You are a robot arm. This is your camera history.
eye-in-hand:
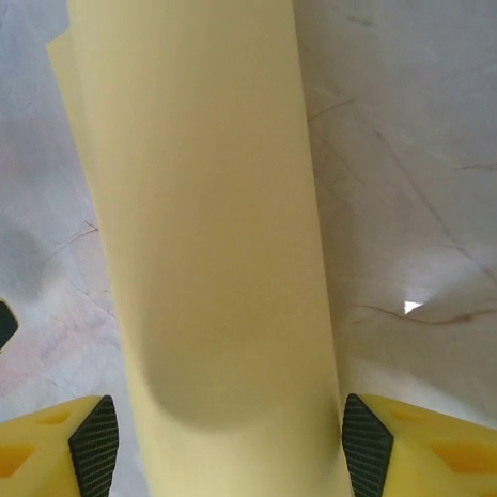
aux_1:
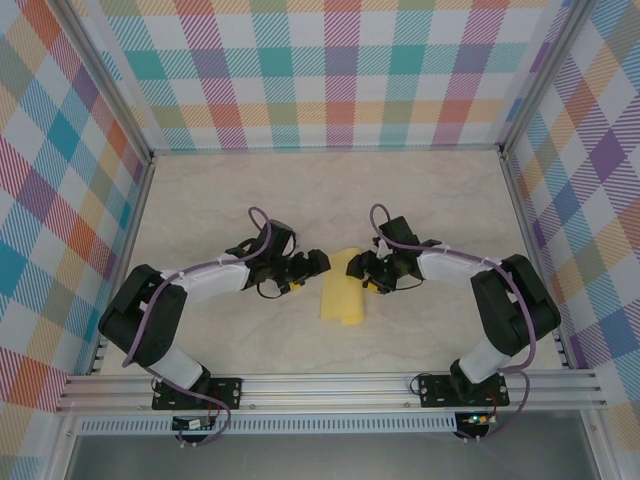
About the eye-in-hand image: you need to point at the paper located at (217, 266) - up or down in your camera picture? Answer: up
